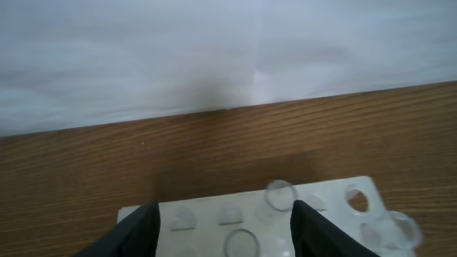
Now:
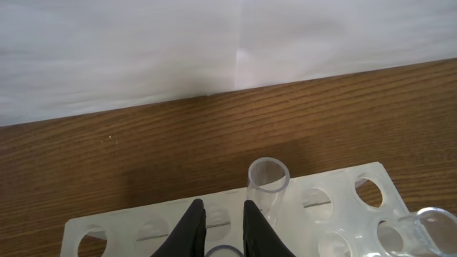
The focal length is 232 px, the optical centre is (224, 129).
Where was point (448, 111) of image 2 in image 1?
[450, 131]
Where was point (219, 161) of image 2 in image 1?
[236, 168]
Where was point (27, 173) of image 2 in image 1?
[75, 171]
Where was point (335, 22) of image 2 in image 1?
[343, 50]
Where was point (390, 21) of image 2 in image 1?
[394, 48]
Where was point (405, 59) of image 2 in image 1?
[411, 81]
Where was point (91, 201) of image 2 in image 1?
[127, 197]
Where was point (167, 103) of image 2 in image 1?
[192, 115]
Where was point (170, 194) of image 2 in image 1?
[193, 194]
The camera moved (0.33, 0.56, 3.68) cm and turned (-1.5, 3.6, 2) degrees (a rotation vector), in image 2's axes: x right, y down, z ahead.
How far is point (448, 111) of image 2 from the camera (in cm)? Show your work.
Match in image 1: (450, 131)
Lens distortion: small
Corrected for the turn = (450, 131) rotated by (1.5, -3.6, -2) degrees = (423, 118)
Parallax in x = 423 − 448 = -25 px
Pixels from centre = 423 − 224 = 199 px
Depth = (focal length × move right − pixels from centre × move ahead) ÷ parallax = (232 × 0.33 − 199 × 3.68) ÷ (-25) = (76.56 − 732.32) ÷ (-25) = -655.76 ÷ (-25) = 26.2 cm
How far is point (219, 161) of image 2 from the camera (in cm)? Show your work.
Match in image 1: (236, 168)
Lens distortion: small
Corrected for the turn = (236, 168) rotated by (1.5, -3.6, -2) degrees = (223, 162)
Parallax in x = 223 − 219 = 4 px, too small to triangulate
Depth by eye ≈ 23.9 cm
